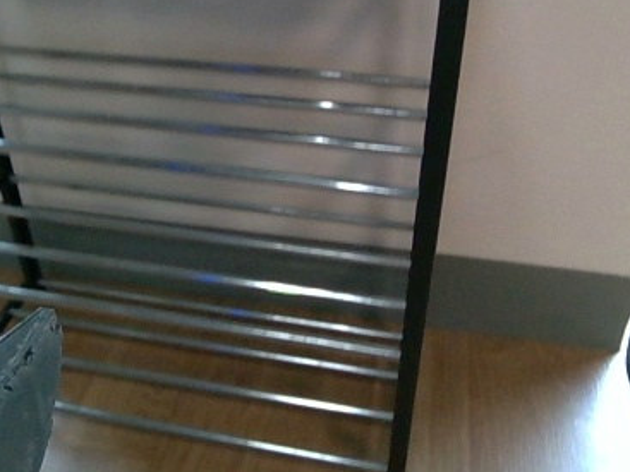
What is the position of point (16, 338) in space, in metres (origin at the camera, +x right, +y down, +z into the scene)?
(-0.039, 0.013, 0.088)

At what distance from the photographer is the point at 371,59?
0.598 meters

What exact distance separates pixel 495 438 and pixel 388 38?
0.421 m

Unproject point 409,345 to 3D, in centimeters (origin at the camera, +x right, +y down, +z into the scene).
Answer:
(7.7, 8.9, 57.0)

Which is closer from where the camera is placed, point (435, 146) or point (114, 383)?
point (435, 146)

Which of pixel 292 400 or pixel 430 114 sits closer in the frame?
pixel 430 114

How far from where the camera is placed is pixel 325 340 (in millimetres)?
776

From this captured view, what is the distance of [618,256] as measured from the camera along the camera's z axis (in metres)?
0.749

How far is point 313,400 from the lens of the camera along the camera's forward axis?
0.759 meters

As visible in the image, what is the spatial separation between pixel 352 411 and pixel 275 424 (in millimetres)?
82

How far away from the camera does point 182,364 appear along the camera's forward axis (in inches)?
31.11

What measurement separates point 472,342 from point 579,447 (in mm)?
160

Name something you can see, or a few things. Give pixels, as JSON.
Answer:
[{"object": "pale wall", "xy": [596, 18]}]

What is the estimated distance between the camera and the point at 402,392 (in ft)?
1.986

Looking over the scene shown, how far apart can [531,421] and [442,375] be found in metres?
0.103

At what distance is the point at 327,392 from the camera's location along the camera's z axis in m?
0.767

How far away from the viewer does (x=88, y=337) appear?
0.807 m

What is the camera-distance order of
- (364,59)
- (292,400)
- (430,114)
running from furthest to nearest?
(292,400), (364,59), (430,114)
